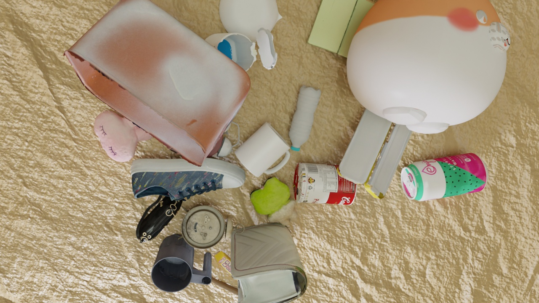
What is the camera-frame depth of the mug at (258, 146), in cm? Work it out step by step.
Edge pixels: (246, 169), (281, 136)
Real size across the line of sight ≈ 10.1 cm
Size in pixels = √((281 − 246)² + (169 − 136)²) = 48 px
Focal length ≈ 390 px
Distance from the camera = focal length × real size / size in pixels = 390 × 10.1 / 48 = 82.1 cm
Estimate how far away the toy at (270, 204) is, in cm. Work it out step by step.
Edge pixels: (250, 193), (290, 223)
Real size across the line of sight ≈ 11.1 cm
Size in pixels = √((290 − 250)² + (223 − 193)²) = 50 px
Distance from the camera = focal length × real size / size in pixels = 390 × 11.1 / 50 = 86.6 cm
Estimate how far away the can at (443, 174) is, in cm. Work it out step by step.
Edge pixels: (400, 184), (486, 169)
Real size across the line of sight ≈ 19.3 cm
Size in pixels = √((486 − 400)² + (184 − 169)²) = 87 px
Distance from the camera = focal length × real size / size in pixels = 390 × 19.3 / 87 = 86.5 cm
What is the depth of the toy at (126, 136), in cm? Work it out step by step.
Edge pixels: (94, 121), (135, 149)
Real size across the line of sight ≈ 10.1 cm
Size in pixels = √((135 − 94)² + (149 − 121)²) = 50 px
Distance from the camera = focal length × real size / size in pixels = 390 × 10.1 / 50 = 78.8 cm
